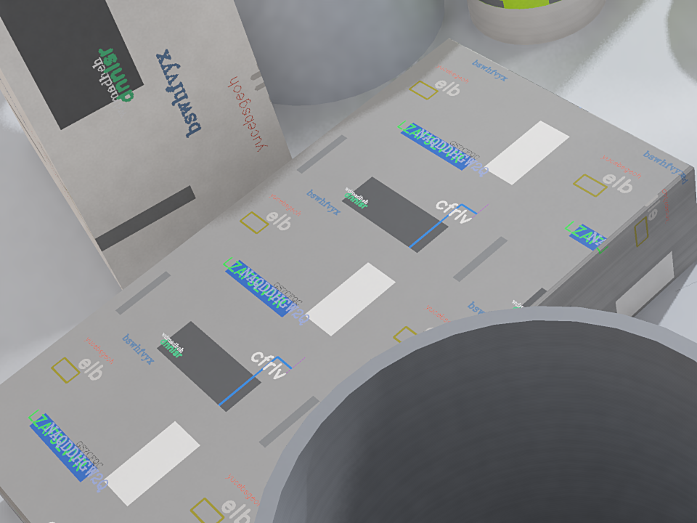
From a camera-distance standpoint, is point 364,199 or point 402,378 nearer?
point 402,378

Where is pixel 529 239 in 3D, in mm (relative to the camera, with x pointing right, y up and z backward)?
(45, 6, -337)

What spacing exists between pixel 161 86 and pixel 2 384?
90 mm

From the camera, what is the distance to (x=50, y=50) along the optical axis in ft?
1.124

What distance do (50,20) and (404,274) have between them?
10.9cm

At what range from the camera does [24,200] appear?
44.9cm

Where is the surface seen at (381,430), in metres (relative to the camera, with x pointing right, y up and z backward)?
(0.006, -0.029, -0.231)

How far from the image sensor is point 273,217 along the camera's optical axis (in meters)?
0.364

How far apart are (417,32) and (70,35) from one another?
0.456ft

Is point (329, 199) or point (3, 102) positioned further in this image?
point (3, 102)

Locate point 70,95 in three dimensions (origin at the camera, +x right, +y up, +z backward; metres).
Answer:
(-0.073, 0.044, -0.353)

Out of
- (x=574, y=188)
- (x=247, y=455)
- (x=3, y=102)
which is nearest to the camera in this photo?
(x=247, y=455)

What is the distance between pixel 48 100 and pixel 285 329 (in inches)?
3.44

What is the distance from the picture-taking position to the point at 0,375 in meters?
0.399

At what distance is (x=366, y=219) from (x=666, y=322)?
8.4cm

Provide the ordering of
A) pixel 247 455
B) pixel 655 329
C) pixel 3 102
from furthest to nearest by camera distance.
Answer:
pixel 3 102 > pixel 247 455 > pixel 655 329

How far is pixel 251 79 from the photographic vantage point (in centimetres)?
37.9

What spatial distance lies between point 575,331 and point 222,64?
0.587ft

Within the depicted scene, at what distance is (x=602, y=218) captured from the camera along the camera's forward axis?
0.336 metres

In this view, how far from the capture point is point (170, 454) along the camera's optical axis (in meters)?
0.319

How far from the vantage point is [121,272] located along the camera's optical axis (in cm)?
39.8

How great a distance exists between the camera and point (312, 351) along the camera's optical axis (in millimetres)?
329

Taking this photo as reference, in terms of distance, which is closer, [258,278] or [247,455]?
[247,455]
